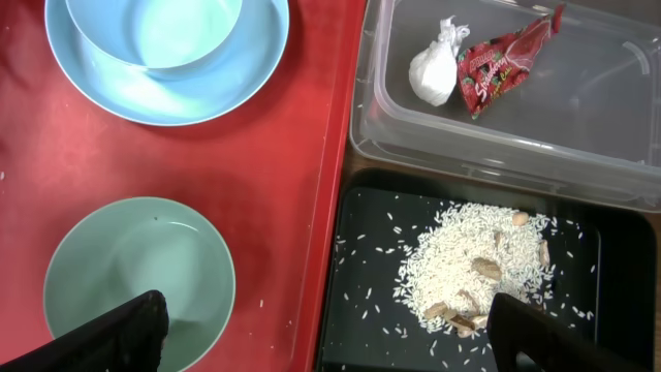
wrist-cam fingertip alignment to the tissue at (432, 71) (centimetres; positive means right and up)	8.3, 4.2
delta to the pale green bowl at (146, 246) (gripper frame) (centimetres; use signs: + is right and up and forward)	-14.2, -8.0, 14.4
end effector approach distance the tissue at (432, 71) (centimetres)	21.0
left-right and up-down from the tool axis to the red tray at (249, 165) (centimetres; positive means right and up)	-6.6, -3.1
